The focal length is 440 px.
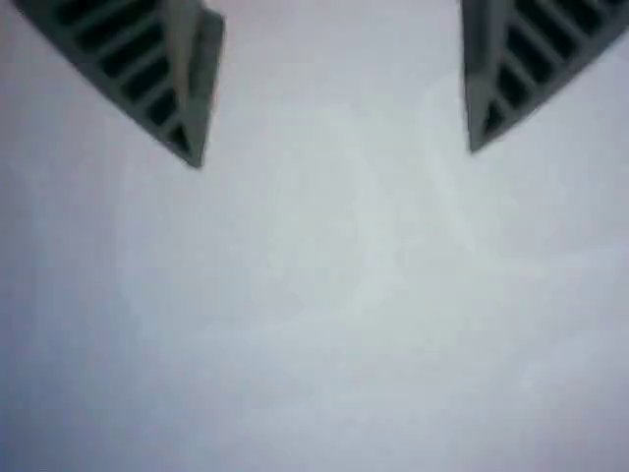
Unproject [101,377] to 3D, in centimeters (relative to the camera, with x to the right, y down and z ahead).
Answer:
(-12.1, 8.1, 25.5)

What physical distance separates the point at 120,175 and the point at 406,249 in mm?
141

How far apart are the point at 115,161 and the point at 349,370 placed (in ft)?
0.536

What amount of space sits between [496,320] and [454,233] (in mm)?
58

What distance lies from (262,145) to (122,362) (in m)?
0.149

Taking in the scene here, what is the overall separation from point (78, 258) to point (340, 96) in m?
0.152

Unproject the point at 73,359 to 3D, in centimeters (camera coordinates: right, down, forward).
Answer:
(-13.5, 6.9, 25.0)

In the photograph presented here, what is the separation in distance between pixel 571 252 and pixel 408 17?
0.138 metres

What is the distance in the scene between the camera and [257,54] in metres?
0.185

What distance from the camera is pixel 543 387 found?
0.839 feet

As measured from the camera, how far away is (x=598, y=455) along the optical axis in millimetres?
279

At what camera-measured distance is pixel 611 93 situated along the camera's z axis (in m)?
0.191

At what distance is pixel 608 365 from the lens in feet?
0.818

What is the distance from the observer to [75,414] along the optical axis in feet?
0.875

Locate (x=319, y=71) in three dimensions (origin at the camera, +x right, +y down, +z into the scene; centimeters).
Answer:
(0.2, -7.0, 18.8)

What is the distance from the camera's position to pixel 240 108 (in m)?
0.194

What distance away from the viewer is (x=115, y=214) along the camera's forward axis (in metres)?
0.215

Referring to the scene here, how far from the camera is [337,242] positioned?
0.721 feet
